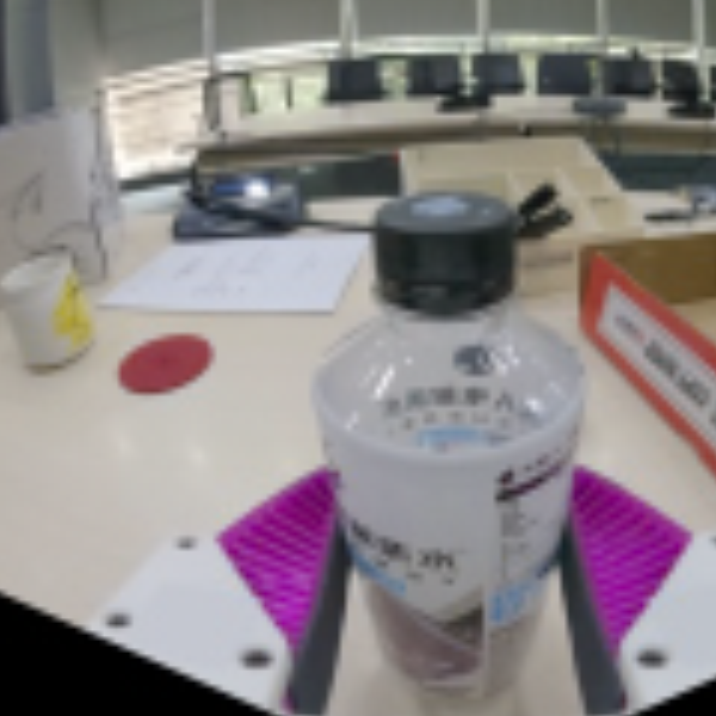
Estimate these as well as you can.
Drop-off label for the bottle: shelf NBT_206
Tell me the distance from the viewpoint to the spot at (164, 38). I need it in centimeters. Return JSON. Answer: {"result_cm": 424.0}
Under 90cm from the camera, the white sheet at (241, 277)? Return JSON. Answer: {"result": true}
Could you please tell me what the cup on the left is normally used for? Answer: It is normally used for holding drinks.
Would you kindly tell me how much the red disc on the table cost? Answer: I'm afraid I can't tell its price from the photo.
What distance separates the small cup-like container at (50, 319) from the camera? I need it in centimeters. Return JSON. Answer: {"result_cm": 42.2}
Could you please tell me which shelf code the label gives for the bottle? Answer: NBT_206
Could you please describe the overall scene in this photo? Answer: A gripper with magenta, ribbed fingers is holding a clear bottle with a dark cap over a light-coloured table. Around it are a paper cup, a red disc, a sheet of paper and some boxes. A row of dark chairs or screens stands in the blurry background near the windows.
How much distance lies between the white sheet at (241, 277) and the spot at (164, 38), point to point? I need it in centimeters. Return JSON. Answer: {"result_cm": 508.5}
